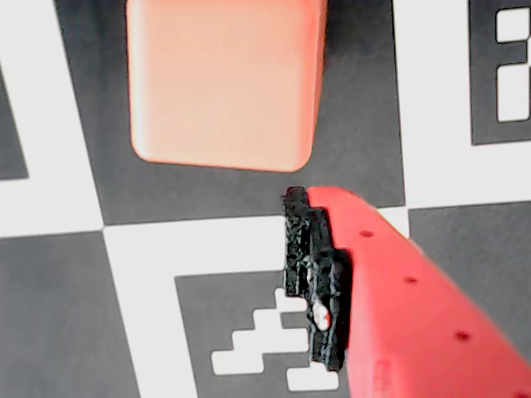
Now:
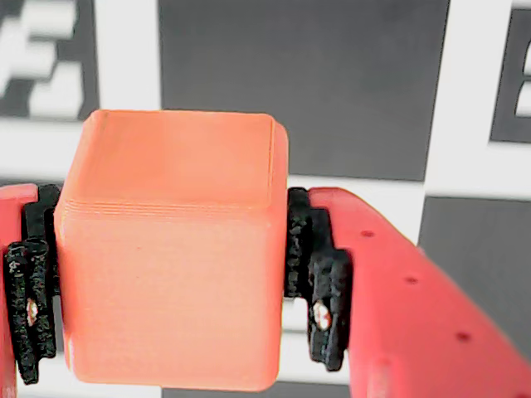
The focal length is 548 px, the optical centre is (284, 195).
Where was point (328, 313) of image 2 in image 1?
moved
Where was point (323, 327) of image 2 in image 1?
moved
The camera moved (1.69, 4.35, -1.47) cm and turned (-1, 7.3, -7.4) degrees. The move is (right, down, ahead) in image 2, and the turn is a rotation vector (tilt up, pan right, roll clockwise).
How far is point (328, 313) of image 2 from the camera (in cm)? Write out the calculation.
Match in image 1: it moved, so can't triangulate
Estimated depth ~ 9.7 cm
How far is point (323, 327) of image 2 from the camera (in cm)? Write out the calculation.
Match in image 1: it moved, so can't triangulate
Estimated depth ~ 9.8 cm
